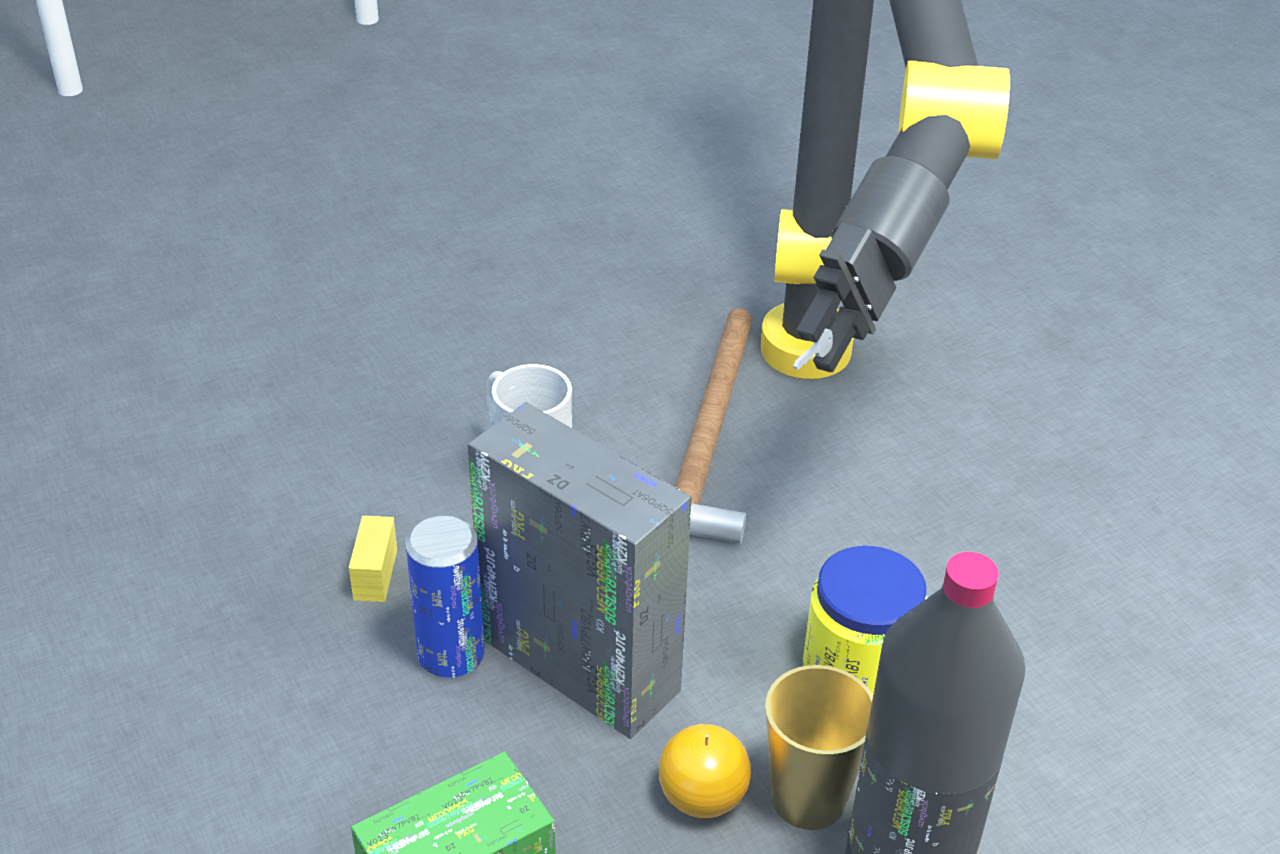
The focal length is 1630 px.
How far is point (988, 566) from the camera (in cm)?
95.3
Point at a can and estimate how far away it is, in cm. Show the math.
Location: (446, 596)
Edges: (412, 600), (480, 593)
Size in the image = sqrt((480 - 412)^2 + (600 - 593)^2) = 68 px
Real size ≈ 5.1 cm
Depth = focal length * real size / size in the image = 1630 * 5.1 / 68 = 122.2 cm
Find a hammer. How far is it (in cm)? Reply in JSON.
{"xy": [710, 432], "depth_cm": 146.9}
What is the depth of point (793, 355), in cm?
154.6
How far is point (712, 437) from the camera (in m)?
1.467
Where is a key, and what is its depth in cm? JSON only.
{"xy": [818, 349], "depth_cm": 114.7}
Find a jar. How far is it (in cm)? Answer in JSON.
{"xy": [859, 608], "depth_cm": 121.0}
